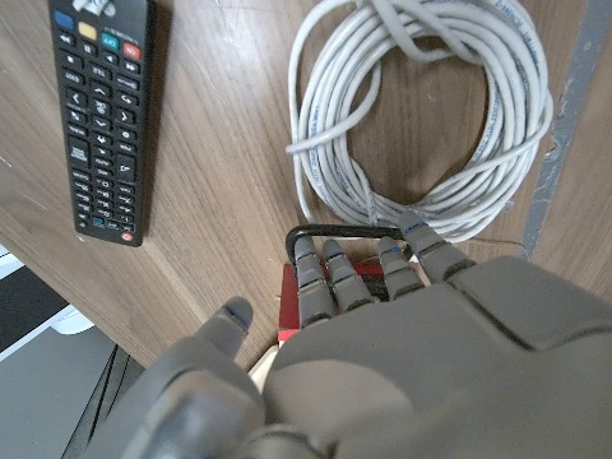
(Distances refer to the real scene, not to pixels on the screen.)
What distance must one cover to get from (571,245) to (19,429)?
146.0 centimetres

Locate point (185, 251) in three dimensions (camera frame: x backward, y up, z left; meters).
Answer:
(-0.272, -0.019, 0.111)

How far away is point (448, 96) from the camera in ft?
0.649

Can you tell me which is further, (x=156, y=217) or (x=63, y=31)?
(x=156, y=217)

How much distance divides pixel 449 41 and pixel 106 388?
1.502m

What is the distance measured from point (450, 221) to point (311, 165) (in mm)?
117

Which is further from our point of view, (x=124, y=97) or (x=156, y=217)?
(x=156, y=217)

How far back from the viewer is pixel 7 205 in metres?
0.241

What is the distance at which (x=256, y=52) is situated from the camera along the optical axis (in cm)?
18.4

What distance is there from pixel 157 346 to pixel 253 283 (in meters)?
0.156

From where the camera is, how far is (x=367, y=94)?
0.173 m

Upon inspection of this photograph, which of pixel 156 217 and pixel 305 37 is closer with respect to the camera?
pixel 305 37

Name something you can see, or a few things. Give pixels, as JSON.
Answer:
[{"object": "handle", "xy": [346, 232]}]

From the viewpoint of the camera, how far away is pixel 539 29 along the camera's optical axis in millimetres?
176

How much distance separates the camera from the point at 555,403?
44 millimetres

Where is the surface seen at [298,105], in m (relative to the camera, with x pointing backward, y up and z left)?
(-0.200, 0.079, 0.004)

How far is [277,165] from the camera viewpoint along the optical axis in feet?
0.742

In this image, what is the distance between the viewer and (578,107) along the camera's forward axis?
8.03 inches
